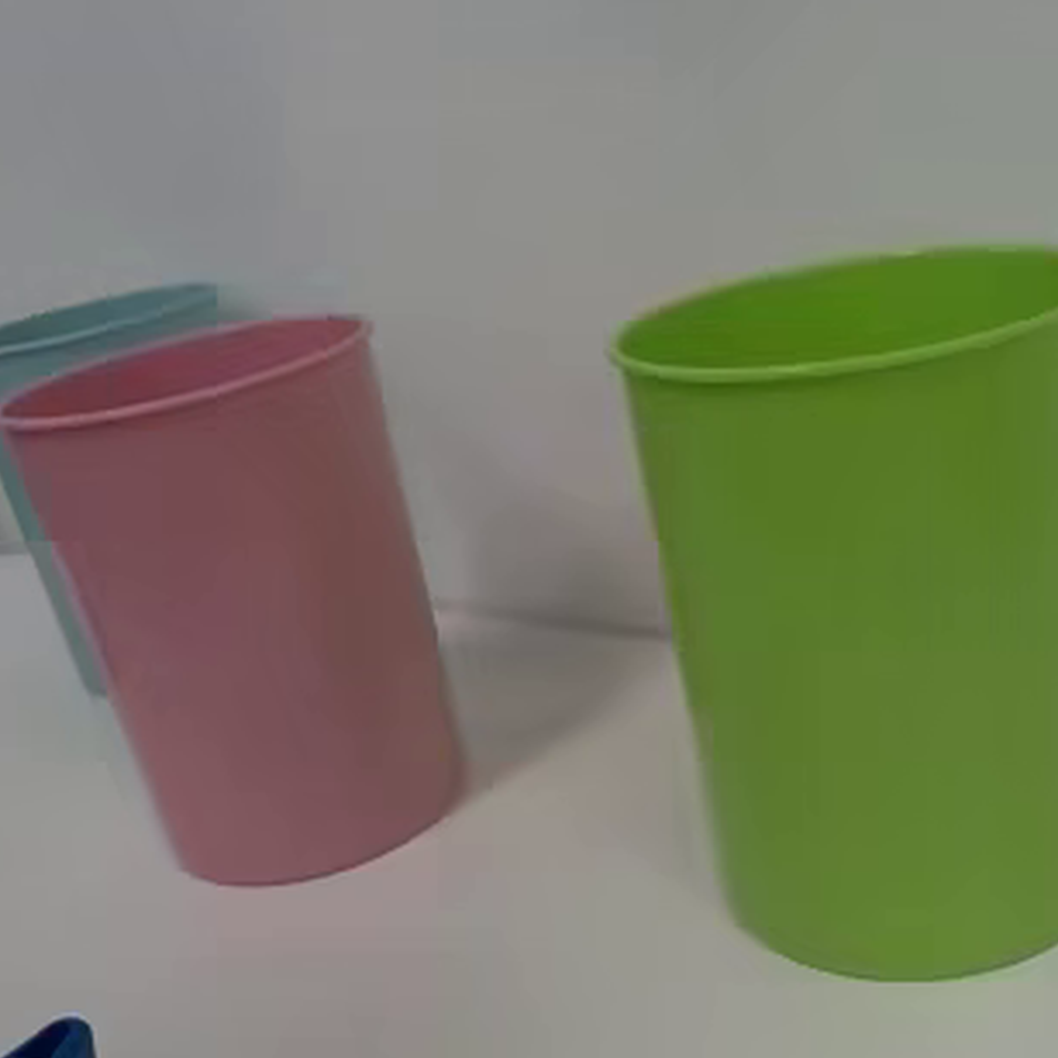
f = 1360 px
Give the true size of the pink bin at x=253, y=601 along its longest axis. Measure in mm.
268mm
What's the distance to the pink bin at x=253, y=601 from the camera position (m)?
0.537m
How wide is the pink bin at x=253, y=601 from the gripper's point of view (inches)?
5.5in
